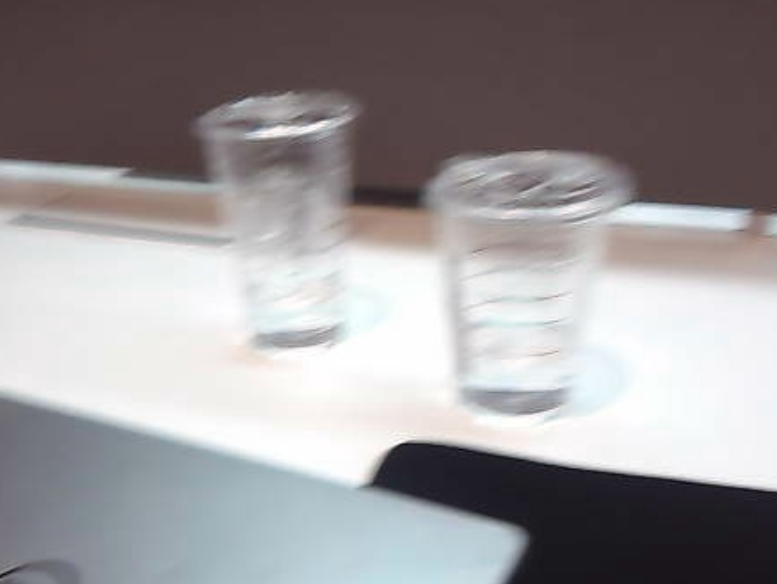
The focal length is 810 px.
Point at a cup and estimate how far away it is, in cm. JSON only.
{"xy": [518, 218], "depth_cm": 37.1}
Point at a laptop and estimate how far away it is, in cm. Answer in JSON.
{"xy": [79, 570], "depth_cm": 32.3}
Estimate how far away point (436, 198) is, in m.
0.39
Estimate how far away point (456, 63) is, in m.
0.69
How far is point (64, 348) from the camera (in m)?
0.56
